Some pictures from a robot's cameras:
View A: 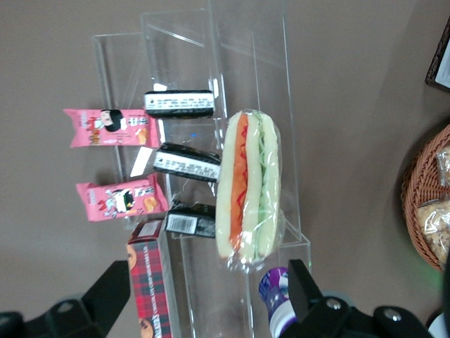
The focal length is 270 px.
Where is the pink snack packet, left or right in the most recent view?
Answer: Left.
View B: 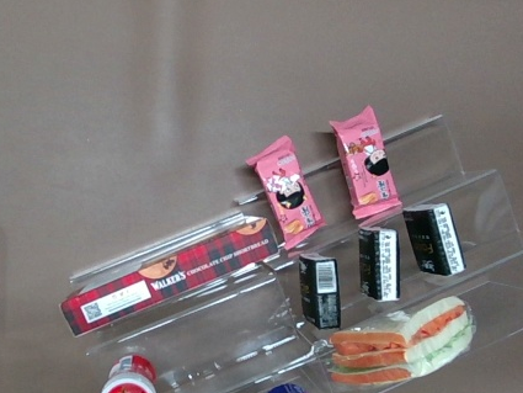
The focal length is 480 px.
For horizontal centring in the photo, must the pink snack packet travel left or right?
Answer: Left.
